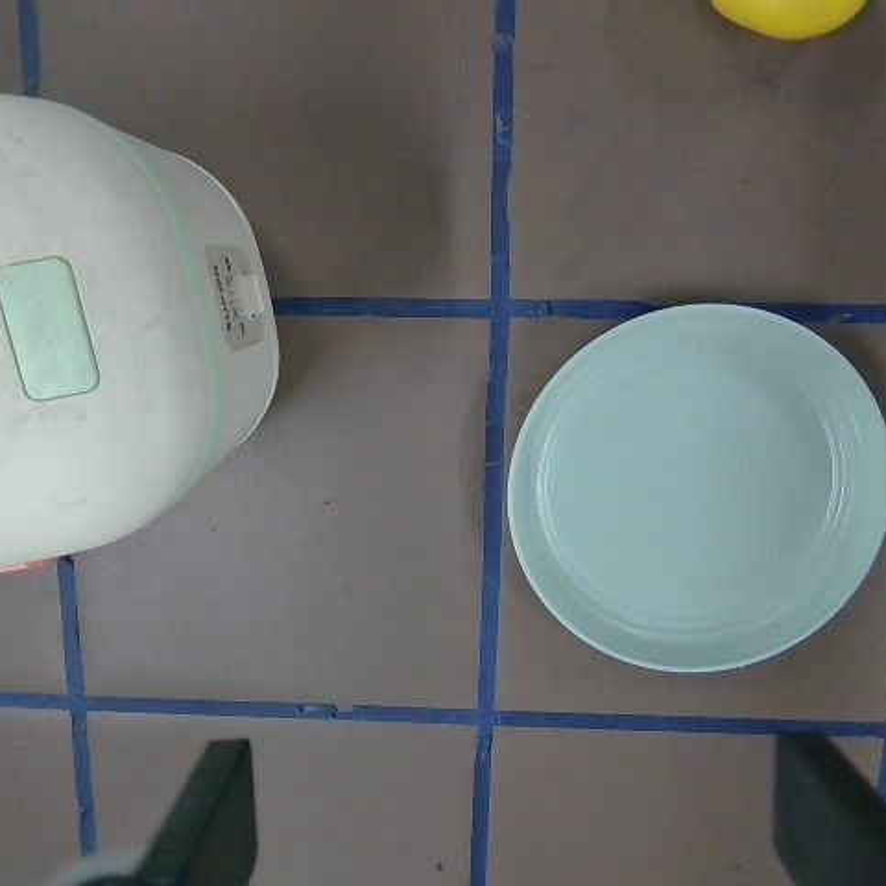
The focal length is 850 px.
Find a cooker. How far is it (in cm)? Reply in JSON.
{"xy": [72, 370], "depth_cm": 28.3}
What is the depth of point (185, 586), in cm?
49.8
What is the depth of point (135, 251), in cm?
28.2
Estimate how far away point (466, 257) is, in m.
0.451
